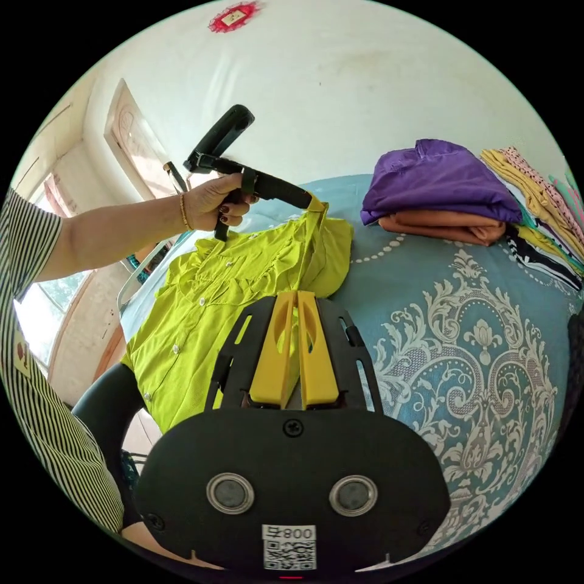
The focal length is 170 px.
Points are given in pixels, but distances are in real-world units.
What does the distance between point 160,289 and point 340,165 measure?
1077mm

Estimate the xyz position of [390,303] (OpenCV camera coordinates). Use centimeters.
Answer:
(16.8, 1.3, 26.5)

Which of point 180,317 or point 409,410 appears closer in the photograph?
point 409,410

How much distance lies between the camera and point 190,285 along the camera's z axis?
1.913 ft

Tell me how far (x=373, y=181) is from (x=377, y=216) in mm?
117

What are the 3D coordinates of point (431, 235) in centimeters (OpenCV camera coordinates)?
(31.8, -14.1, 30.3)

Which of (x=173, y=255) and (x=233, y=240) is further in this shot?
(x=173, y=255)

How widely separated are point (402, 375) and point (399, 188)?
0.40m

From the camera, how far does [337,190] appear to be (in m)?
0.62

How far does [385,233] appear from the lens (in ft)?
1.23

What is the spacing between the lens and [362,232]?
41.0 cm

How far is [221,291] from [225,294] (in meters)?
0.03

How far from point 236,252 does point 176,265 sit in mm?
437

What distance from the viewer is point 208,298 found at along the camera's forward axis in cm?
47.1

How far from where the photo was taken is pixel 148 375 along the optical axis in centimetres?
35.7

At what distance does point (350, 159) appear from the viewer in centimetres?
65.9

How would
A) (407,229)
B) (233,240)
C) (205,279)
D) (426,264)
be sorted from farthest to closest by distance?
1. (233,240)
2. (205,279)
3. (407,229)
4. (426,264)

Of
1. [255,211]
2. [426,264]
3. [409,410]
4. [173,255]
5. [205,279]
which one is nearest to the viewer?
[409,410]

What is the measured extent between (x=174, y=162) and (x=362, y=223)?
1785mm

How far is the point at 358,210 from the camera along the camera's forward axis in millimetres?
477

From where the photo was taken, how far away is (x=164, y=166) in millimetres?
1083

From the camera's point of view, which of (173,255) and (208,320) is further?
(173,255)

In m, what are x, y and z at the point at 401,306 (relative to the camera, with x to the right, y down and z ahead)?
(0.181, 0.018, 0.253)
